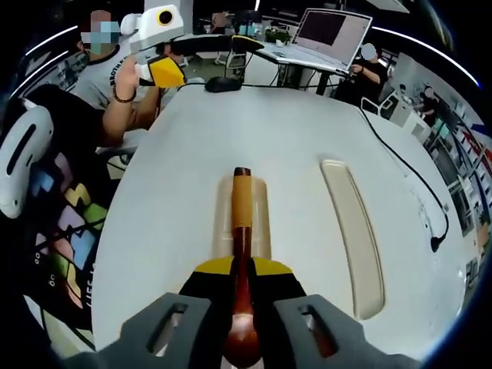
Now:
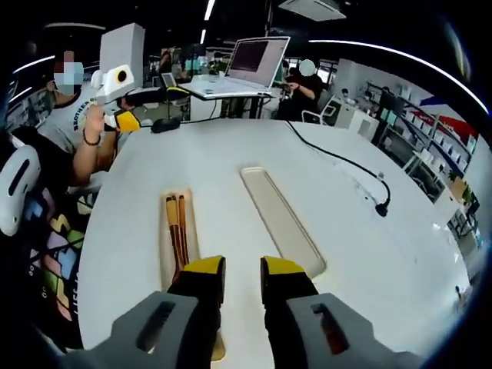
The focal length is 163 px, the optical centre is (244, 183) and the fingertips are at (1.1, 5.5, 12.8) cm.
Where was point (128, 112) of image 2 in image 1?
[169, 60]
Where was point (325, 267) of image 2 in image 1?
[383, 304]
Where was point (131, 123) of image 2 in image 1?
[174, 75]
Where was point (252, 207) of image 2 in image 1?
[331, 210]
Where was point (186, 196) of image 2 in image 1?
[256, 180]
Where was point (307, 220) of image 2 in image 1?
[382, 242]
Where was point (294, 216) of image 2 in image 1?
[371, 233]
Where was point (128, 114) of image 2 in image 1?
[169, 63]
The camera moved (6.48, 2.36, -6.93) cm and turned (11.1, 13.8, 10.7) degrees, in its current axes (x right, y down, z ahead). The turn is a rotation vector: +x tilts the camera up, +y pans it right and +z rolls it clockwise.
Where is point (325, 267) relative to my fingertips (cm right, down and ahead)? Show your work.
In image 1: (383, 304)
Lens distortion: too large to triangulate
Estimated depth ≈ 18.5 cm
Right of the camera ≈ 11.3 cm
Down from the camera ≈ 11.7 cm
Offset = (right, down, depth) - fingertips = (11.3, 11.7, 18.5) - (1.1, 5.5, 12.8) = (10.2, 6.2, 5.7) cm
Is that point where the fingertips would close? no
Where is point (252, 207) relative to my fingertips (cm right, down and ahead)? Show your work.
In image 1: (331, 210)
Lens distortion: too large to triangulate
Estimated depth ≈ 26.4 cm
Right of the camera = (x - centre x) * depth / focal length = (252 - 244) * 26.4 / 163 = 1.3 cm
Down from the camera = (y - centre y) * depth / focal length = (207 - 183) * 26.4 / 163 = 3.9 cm
Offset = (right, down, depth) - fingertips = (1.3, 3.9, 26.4) - (1.1, 5.5, 12.8) = (0.2, -1.6, 13.6) cm
Is that point where the fingertips would close? no
